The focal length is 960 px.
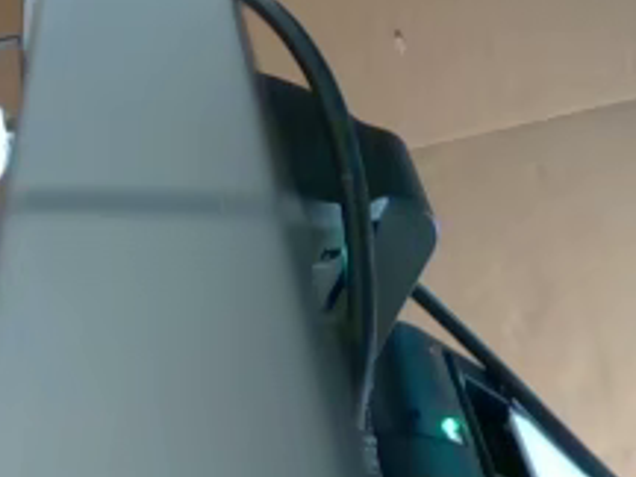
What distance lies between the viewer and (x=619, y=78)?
1.018 meters

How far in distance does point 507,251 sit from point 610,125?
0.532ft

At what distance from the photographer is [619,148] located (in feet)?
3.386

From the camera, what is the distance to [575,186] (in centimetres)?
103.9

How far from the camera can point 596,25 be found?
100.8 cm

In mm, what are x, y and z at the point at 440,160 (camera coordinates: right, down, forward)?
(120, -82, 1033)

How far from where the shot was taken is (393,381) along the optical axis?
29.9 cm

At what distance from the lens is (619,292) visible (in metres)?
1.060

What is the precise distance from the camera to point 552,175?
3.401 feet

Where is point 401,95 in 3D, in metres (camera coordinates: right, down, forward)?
(0.082, -0.149, 1.020)

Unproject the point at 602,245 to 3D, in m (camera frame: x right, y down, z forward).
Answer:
(0.281, 0.005, 1.050)

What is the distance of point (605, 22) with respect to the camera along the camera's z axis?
1.008 metres

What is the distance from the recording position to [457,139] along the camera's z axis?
40.50 inches
